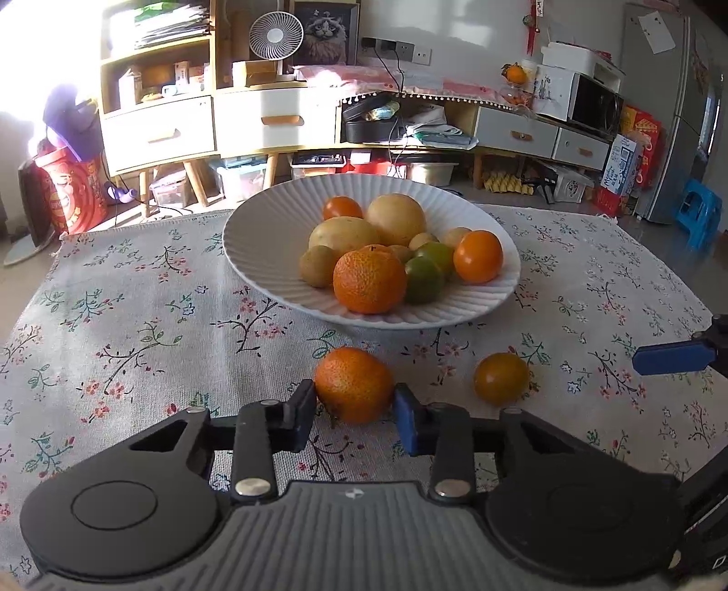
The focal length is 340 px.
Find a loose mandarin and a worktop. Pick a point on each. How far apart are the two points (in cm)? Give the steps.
Loose mandarin: at (354, 384), depth ≈ 13.6 cm
Worktop: at (136, 318), depth ≈ 19.6 cm
Gap across the image ≈ 14.9 cm
Depth gap = 19.6 - 13.6 = 6.0 cm
Total distance = √(gap across the image² + depth gap²) = √(14.9² + 6.0²) = 16.1 cm
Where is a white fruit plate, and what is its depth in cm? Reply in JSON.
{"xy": [268, 236], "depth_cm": 23.7}
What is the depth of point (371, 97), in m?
0.930
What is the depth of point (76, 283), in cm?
21.6
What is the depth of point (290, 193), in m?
0.278
